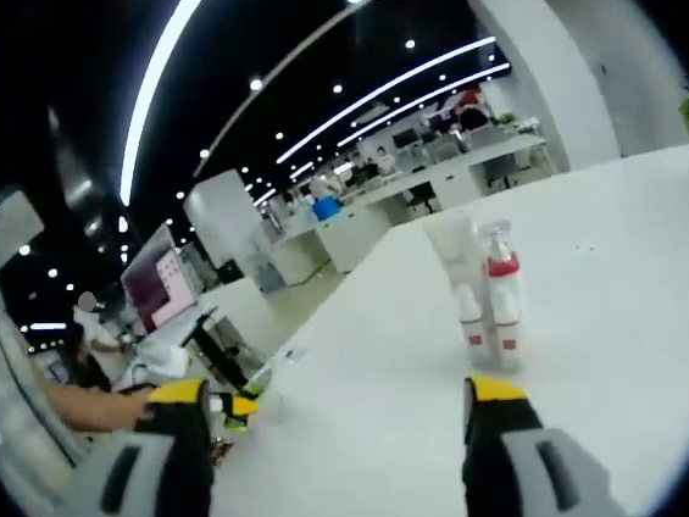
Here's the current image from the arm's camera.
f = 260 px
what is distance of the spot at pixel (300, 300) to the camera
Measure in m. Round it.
3.27 m
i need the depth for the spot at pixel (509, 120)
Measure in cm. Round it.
352 cm
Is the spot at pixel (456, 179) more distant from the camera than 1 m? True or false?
true
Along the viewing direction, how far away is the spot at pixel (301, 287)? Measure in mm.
3771 mm
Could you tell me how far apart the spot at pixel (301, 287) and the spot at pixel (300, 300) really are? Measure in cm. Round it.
52 cm
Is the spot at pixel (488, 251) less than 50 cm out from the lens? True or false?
true
